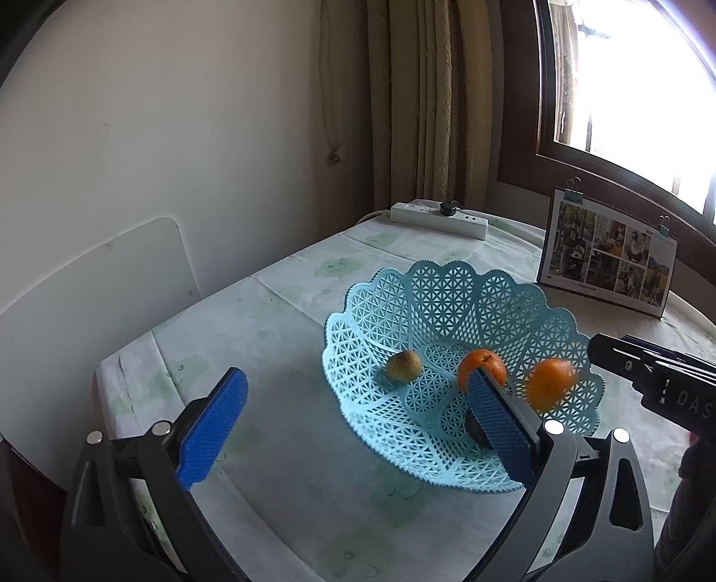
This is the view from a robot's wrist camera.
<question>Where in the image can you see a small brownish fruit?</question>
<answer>(404,366)</answer>
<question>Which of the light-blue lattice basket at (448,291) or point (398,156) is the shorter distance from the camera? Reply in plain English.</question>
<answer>In this photo, of the light-blue lattice basket at (448,291) and point (398,156), the one closer to the camera is the light-blue lattice basket at (448,291).</answer>
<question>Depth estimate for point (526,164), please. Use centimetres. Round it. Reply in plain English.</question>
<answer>From where the picture was taken, point (526,164) is about 64 cm away.</answer>
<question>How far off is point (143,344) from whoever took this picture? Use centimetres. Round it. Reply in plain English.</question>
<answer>The distance between the lens and point (143,344) is 24 cm.</answer>
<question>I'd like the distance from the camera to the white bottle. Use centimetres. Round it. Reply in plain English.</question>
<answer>The camera can't see the white bottle from here.</answer>
